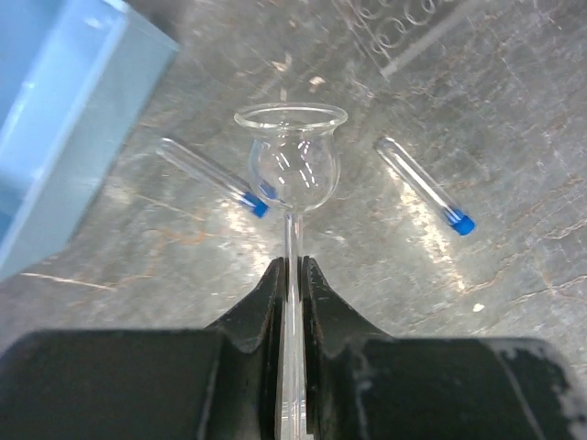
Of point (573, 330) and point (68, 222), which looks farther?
point (573, 330)

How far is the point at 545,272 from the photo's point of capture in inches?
10.38

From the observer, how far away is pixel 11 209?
0.815ft

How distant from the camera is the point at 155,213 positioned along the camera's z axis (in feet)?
0.84

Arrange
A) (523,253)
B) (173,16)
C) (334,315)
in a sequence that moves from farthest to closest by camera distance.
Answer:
(523,253), (173,16), (334,315)

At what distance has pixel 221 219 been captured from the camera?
0.26 meters

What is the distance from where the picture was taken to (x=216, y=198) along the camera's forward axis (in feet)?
0.83

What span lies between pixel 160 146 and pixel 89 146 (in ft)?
0.16

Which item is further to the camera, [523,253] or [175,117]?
[523,253]

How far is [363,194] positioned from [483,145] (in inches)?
3.43

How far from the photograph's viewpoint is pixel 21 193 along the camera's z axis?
24.8 cm

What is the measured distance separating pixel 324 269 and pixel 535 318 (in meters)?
0.17

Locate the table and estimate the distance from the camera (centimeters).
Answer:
(514,275), 26.4 centimeters

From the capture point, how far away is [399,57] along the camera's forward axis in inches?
9.01

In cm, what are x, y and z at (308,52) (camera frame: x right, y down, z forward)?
(0.6, -10.8, 22.9)

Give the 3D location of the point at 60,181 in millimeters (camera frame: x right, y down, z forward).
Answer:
(-132, -22, 197)

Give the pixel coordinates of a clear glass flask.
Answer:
(293, 169)

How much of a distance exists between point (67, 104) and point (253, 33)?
0.429 feet

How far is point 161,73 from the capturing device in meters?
0.23
